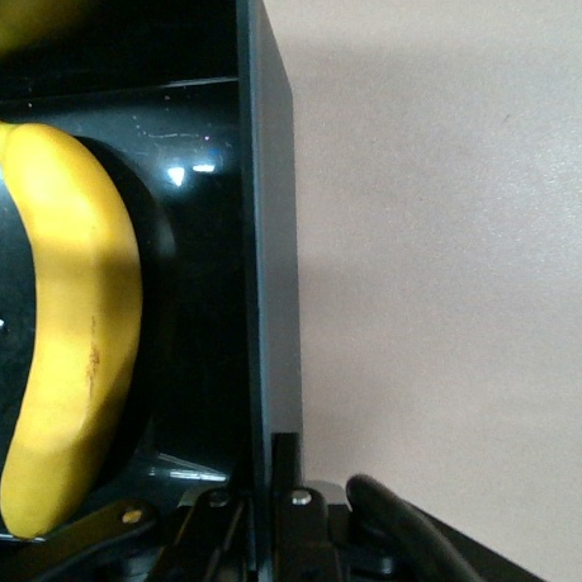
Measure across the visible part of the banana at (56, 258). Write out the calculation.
Actual size ≈ 15.7 cm
Endpoints: (42, 124), (82, 502)
Apparent size = √((82 - 42)² + (502 - 124)²) = 380 px
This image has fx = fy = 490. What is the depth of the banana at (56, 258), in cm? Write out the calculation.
Distance = focal length × actual size / apparent size = 490 × 15.7 / 380 = 20.2 cm
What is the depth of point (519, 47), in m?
0.199
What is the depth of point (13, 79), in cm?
20.7
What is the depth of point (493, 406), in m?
0.214
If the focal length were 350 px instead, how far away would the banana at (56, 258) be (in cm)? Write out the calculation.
Distance = focal length × actual size / apparent size = 350 × 15.7 / 380 = 14.5 cm
